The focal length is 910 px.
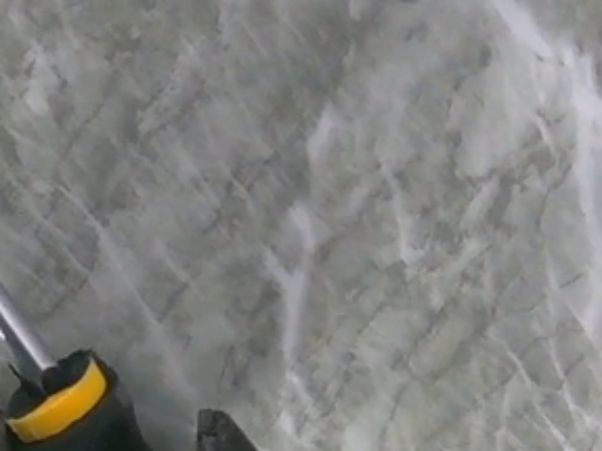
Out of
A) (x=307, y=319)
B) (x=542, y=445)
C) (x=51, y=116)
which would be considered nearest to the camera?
(x=51, y=116)

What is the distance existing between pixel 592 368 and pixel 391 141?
60 mm

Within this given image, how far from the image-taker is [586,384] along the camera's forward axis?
0.177 m

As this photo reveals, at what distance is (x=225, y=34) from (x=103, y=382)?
2.22 inches

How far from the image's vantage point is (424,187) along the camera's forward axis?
6.16 inches

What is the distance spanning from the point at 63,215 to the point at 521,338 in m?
0.084

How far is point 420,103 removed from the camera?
152 mm

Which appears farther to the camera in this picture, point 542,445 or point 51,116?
point 542,445

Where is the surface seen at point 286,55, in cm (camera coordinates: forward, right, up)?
(14.3, -0.3, 2.6)

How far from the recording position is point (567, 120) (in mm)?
161

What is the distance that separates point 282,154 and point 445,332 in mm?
45

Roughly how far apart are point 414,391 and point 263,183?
4.8 cm

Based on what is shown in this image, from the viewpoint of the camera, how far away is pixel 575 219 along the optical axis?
0.547ft

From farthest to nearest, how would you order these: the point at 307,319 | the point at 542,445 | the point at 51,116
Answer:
the point at 542,445, the point at 307,319, the point at 51,116

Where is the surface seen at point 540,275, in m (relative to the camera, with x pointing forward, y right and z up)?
(0.168, 0.040, -0.009)

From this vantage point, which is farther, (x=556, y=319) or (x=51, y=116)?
(x=556, y=319)

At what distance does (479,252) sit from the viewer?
0.163 m

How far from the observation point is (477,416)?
172mm

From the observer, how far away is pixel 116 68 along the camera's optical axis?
0.136m

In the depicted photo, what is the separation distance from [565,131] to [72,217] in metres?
0.082

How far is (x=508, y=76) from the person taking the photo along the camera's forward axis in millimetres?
156

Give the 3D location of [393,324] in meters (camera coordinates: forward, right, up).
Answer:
(0.161, 0.015, -0.017)
